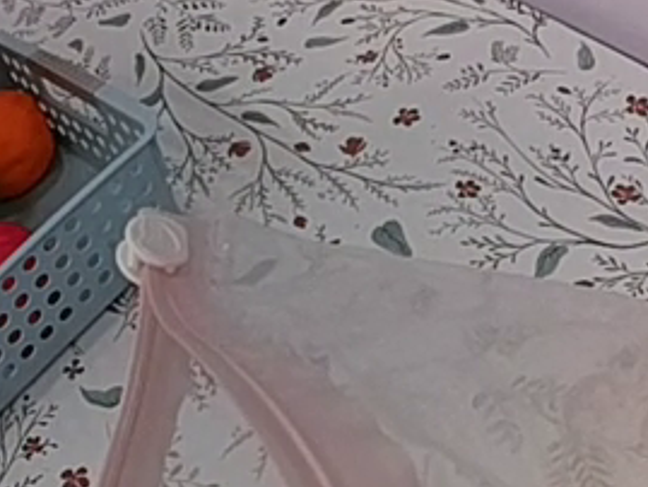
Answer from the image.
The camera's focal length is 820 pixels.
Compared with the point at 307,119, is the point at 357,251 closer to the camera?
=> Yes.
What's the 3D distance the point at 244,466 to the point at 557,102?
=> About 29.0 cm, straight-line.
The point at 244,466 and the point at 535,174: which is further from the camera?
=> The more distant is the point at 535,174.
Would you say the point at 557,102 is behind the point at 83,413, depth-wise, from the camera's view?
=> Yes.
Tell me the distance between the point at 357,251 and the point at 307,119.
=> ~11.9 cm
